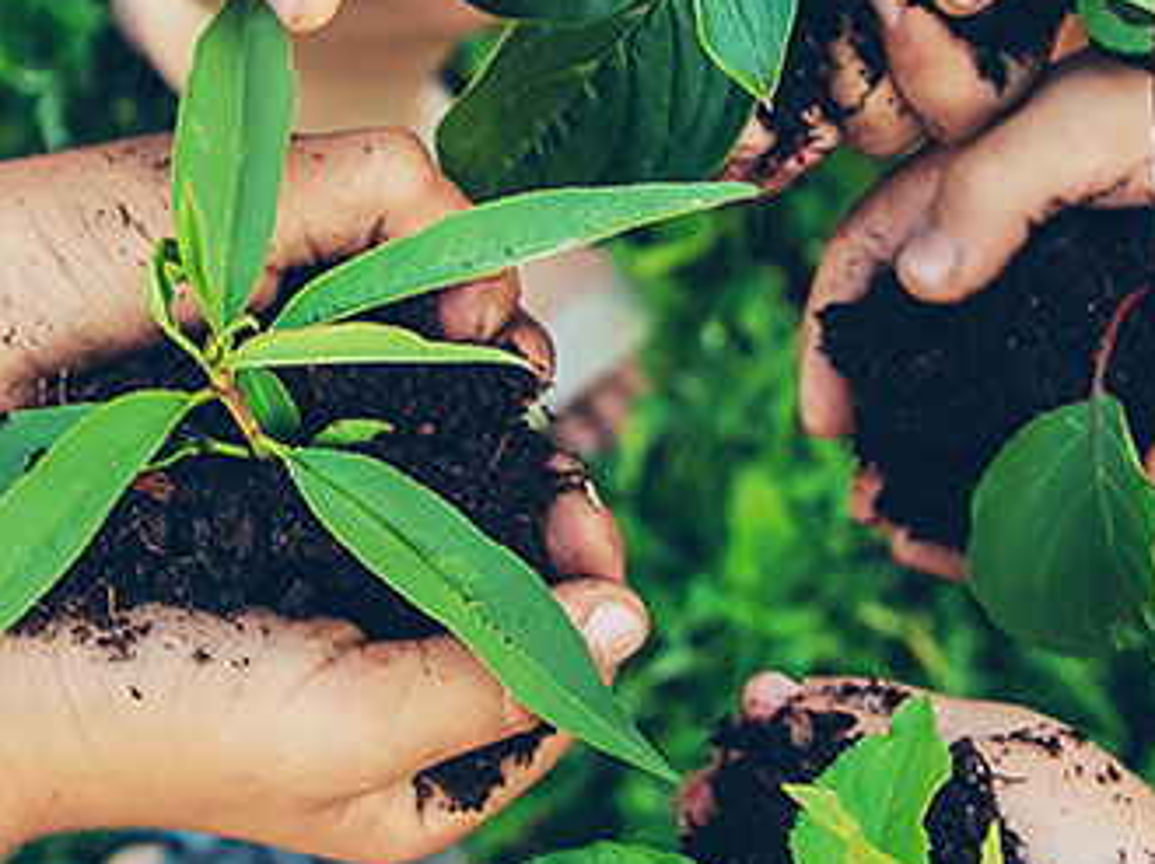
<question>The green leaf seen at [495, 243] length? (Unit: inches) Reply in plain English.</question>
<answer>3.3 inches.</answer>
